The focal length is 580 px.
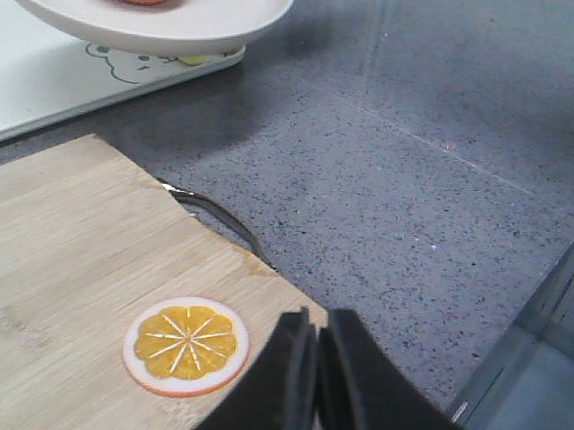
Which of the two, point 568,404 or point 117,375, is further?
point 568,404

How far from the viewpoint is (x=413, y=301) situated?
0.336 m

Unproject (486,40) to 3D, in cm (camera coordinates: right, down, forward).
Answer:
(22.8, -20.0, 65.5)

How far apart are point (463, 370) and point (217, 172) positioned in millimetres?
215

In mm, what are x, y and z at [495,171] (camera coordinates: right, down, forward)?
(164, -34, 448)

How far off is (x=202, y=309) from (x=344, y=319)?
7.45 inches

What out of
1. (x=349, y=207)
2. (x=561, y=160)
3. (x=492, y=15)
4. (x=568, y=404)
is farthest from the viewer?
(x=568, y=404)

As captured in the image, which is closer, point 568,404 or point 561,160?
point 561,160

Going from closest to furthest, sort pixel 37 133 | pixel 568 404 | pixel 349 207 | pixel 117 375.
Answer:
pixel 117 375
pixel 349 207
pixel 37 133
pixel 568 404

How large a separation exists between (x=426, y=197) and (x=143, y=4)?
9.39 inches

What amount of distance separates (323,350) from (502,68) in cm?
56.0

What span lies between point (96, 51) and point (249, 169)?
21.7cm

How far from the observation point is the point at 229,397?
0.283ft

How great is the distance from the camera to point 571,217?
1.351ft

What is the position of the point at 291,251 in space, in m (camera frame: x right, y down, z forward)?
(0.003, 0.023, 0.360)

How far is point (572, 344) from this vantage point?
1.259m

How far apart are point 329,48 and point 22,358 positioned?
1.434 ft

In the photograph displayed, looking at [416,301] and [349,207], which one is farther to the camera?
[349,207]

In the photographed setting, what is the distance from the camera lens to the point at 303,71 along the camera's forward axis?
553 mm

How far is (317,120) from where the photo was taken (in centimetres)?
48.6

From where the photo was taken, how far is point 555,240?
0.390 metres

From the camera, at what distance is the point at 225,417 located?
0.261 ft

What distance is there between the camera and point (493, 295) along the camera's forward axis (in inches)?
13.57
